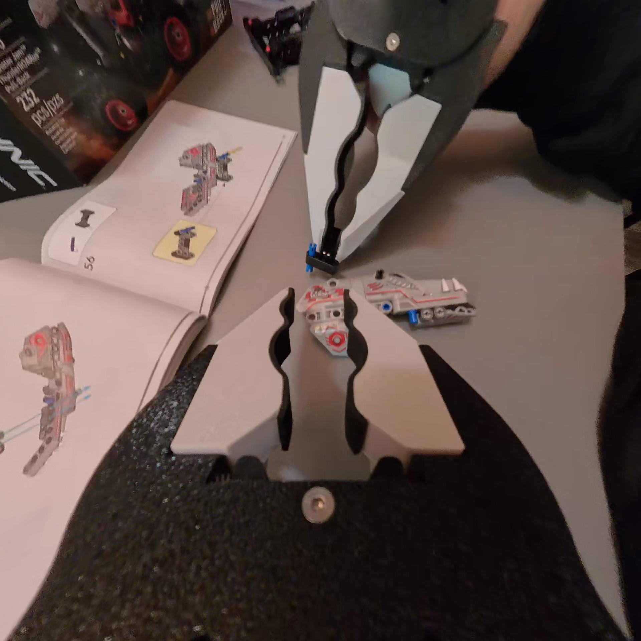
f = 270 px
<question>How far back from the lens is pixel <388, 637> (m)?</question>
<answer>0.037</answer>
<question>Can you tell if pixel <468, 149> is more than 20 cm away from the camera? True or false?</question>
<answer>true</answer>
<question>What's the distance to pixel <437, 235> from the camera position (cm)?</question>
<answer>22.0</answer>
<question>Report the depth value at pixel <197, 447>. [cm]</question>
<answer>6.4</answer>
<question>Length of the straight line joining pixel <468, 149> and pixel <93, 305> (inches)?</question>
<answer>13.0</answer>
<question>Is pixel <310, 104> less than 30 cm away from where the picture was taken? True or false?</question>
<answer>true</answer>
